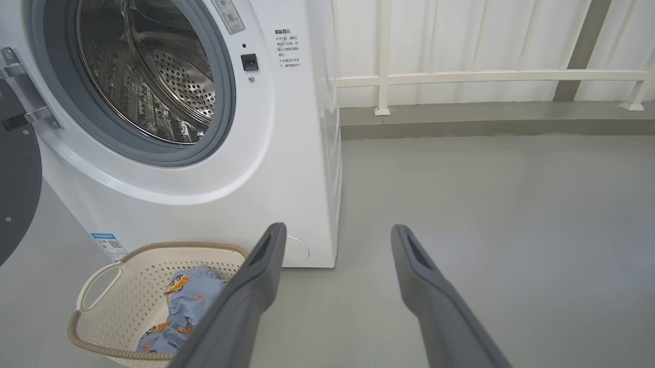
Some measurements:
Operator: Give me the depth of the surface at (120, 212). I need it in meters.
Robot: Approximately 0.554 meters.
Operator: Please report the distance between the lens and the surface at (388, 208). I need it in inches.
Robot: Approximately 31.2 inches.
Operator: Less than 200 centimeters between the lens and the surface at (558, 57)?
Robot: Yep.
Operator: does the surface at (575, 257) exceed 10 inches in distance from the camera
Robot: Yep.
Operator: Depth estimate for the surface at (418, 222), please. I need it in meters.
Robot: Approximately 0.731 meters.
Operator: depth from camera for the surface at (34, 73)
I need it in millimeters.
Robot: Approximately 405 millimeters.
